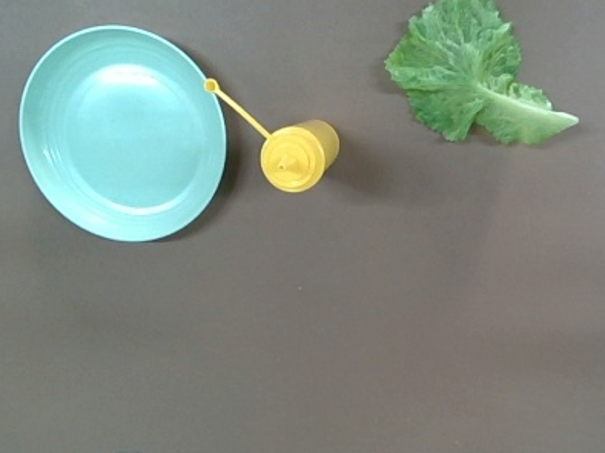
1. With fingers that open to 20 inches, is the mint green plate near [122, 131] too wide for the gripper to close around it?
A. No
B. Yes
A
2. To reach the mint green plate near [122, 131], which way would the lettuce leaf near [456, 60] need to slide across the image, right or left?
A. right
B. left
B
3. in the picture, is the mint green plate near [122, 131] down or up relative to the lettuce leaf near [456, 60]?
A. down
B. up
A
